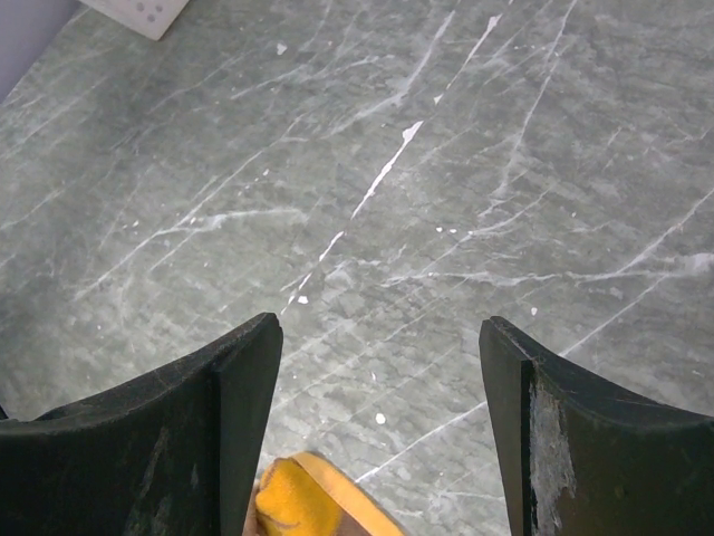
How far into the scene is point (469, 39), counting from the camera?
40.6 cm, roughly.

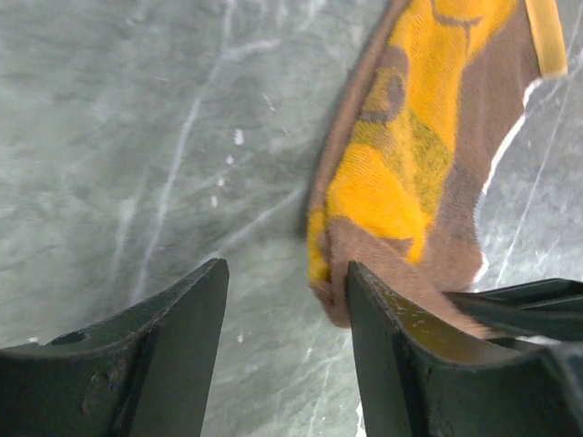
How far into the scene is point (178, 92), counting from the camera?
16.0 cm, roughly.

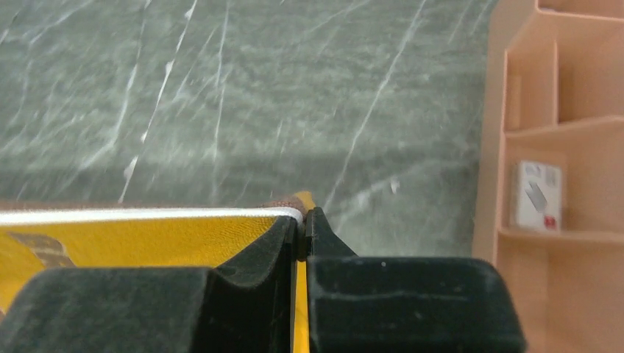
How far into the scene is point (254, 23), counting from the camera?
36.0 cm, roughly.

